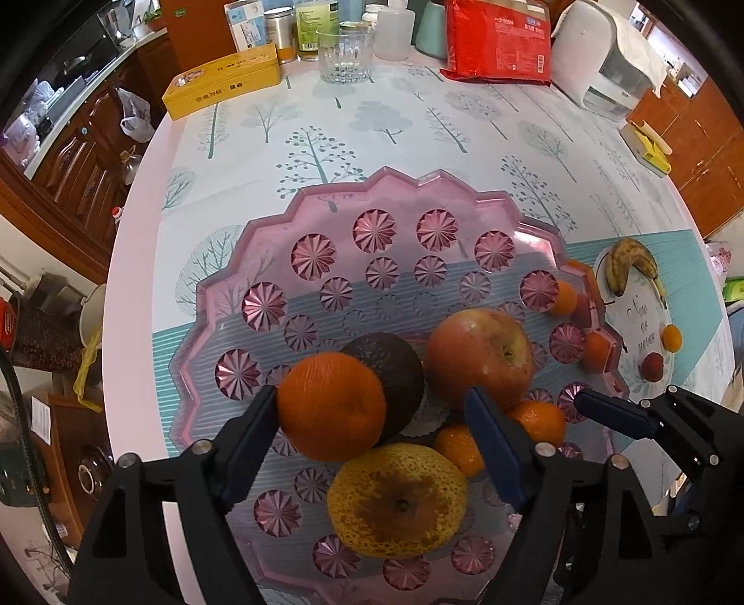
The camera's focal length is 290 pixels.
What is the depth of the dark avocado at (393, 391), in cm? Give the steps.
Actual span ~ 5.6 cm
Endpoints: (372, 333), (406, 426)
Span in pixels = sqrt((406 - 372)**2 + (426 - 333)**2) = 99 px
Distance = focal length * actual span / span in pixels = 290 * 5.6 / 99 = 16.4 cm
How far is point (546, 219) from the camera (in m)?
0.253
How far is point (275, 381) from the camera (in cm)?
16.6
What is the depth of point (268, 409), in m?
0.099
